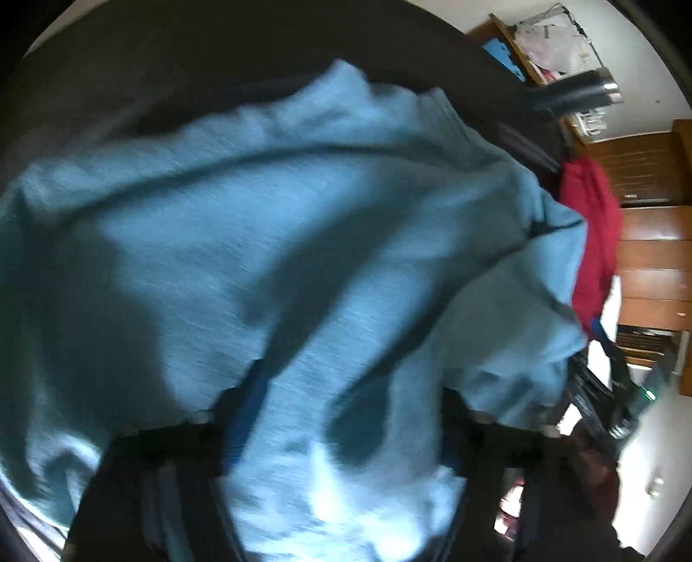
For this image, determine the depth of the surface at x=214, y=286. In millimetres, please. 106mm
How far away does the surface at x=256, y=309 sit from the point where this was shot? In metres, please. 0.114m
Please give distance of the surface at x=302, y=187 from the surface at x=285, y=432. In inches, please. 4.5in
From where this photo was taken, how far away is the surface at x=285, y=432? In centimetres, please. 11.1cm
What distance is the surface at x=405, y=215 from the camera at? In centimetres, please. 13.6cm
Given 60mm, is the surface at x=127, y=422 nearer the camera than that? no
